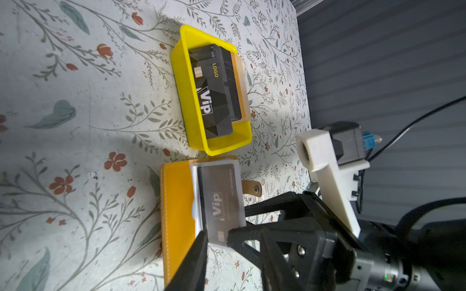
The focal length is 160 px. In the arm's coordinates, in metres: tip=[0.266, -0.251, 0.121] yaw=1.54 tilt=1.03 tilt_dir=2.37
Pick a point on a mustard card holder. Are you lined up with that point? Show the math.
Mustard card holder: at (176, 214)
Where the gripper would land if lowered vertically: (172, 223)
Gap right in the picture: about 0.004 m
Gap up in the picture: about 0.007 m
Picture right, in the arm's axes = (cos(yaw), sin(yaw)) = (cos(1.54), sin(1.54)) = (0.031, 1.000)
Picture up, in the arm's axes = (-sin(yaw), cos(yaw)) = (-1.000, 0.031)
Move = gap right * picture right + gap up * picture up = 0.004 * (0.031, 1.000) + 0.007 * (-1.000, 0.031) = (-0.007, 0.004) m
Target = tip + move = (0.266, -0.251) + (-0.007, 0.004) = (0.259, -0.247) m
Length of the move = sqrt((-0.007)^2 + 0.004^2) = 0.008 m
Lined up (within 0.02 m)? 0.008 < 0.02, so yes
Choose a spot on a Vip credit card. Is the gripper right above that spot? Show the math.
Vip credit card: at (219, 196)
Where the gripper would land if lowered vertically: (172, 223)
Gap right in the picture: about 0.056 m
Gap up in the picture: about 0.018 m
Picture right, in the arm's axes = (cos(yaw), sin(yaw)) = (cos(1.54), sin(1.54)) = (0.031, 1.000)
Picture up, in the arm's axes = (-sin(yaw), cos(yaw)) = (-1.000, 0.031)
Move = gap right * picture right + gap up * picture up = 0.056 * (0.031, 1.000) + 0.018 * (-1.000, 0.031) = (-0.016, 0.057) m
Target = tip + move = (0.266, -0.251) + (-0.016, 0.057) = (0.250, -0.194) m
Length of the move = sqrt((-0.016)^2 + 0.057^2) = 0.059 m
Lined up (within 0.02 m)? 0.059 >= 0.02, so no
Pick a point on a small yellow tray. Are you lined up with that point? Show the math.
Small yellow tray: at (221, 148)
Where the gripper would land if lowered vertically: (172, 223)
Gap right in the picture: about 0.058 m
Gap up in the picture: about 0.069 m
Picture right, in the arm's axes = (cos(yaw), sin(yaw)) = (cos(1.54), sin(1.54)) = (0.031, 1.000)
Picture up, in the arm's axes = (-sin(yaw), cos(yaw)) = (-1.000, 0.031)
Move = gap right * picture right + gap up * picture up = 0.058 * (0.031, 1.000) + 0.069 * (-1.000, 0.031) = (-0.067, 0.060) m
Target = tip + move = (0.266, -0.251) + (-0.067, 0.060) = (0.199, -0.191) m
Length of the move = sqrt((-0.067)^2 + 0.060^2) = 0.090 m
Lined up (within 0.02 m)? 0.090 >= 0.02, so no
